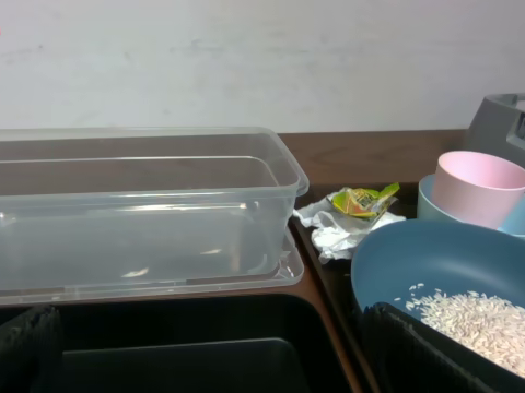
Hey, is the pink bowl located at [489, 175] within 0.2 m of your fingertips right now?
No
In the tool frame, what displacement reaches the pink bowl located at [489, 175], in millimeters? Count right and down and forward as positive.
+274, +61, +251
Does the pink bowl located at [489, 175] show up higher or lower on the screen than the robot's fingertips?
Higher
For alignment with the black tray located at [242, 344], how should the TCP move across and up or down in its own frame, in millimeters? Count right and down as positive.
+24, +147
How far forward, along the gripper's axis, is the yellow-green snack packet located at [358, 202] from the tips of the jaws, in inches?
10
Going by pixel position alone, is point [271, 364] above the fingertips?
No
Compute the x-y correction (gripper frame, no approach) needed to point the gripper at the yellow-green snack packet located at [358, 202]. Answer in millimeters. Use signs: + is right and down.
+145, +87
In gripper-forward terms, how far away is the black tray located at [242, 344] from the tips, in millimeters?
122
